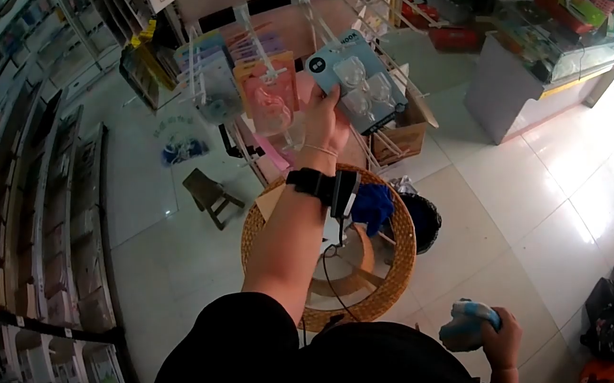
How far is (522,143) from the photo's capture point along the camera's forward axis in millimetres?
1501

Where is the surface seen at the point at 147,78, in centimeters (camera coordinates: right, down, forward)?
(-39.8, -26.0, 59.1)

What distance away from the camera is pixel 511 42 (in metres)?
1.081

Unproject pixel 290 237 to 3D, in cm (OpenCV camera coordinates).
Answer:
(-2.4, 6.3, 39.6)

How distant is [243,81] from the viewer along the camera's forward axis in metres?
0.437

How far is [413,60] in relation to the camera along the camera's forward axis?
75.78 inches

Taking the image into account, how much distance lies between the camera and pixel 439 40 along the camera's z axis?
6.232 ft

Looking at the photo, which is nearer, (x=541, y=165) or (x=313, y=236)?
(x=313, y=236)

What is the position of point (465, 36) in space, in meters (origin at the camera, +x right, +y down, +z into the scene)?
(1.203, -1.250, 1.829)

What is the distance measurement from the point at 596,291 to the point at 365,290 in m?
1.406

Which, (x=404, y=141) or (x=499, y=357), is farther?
(x=404, y=141)

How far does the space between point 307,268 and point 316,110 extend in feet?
0.790

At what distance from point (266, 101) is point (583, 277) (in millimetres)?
1790

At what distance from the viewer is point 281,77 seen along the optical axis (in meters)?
0.449

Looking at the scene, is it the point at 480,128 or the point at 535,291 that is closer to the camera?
the point at 535,291

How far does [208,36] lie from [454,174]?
1469 millimetres

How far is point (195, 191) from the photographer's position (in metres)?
1.609

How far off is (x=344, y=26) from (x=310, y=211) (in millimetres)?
387

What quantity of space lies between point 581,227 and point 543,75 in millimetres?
924

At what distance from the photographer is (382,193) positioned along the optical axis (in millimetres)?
914

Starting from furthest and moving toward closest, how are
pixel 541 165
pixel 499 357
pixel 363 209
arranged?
pixel 541 165 → pixel 363 209 → pixel 499 357

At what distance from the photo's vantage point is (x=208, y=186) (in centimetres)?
150.1

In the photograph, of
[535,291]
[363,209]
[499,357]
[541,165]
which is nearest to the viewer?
[499,357]
